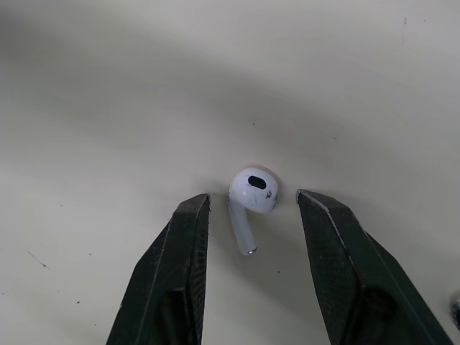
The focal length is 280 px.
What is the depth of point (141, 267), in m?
0.065
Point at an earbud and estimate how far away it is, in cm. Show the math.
Pixel: (253, 190)
Opposite edges: (235, 235), (262, 170)
Apparent span = sqrt((262 - 235)^2 + (235 - 170)^2) = 70 px
Real span ≈ 2.7 cm
Depth = focal length * real span / apparent span = 280 * 2.7 / 70 = 10.8 cm
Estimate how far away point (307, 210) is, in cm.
9.0
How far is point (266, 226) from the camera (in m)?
0.107
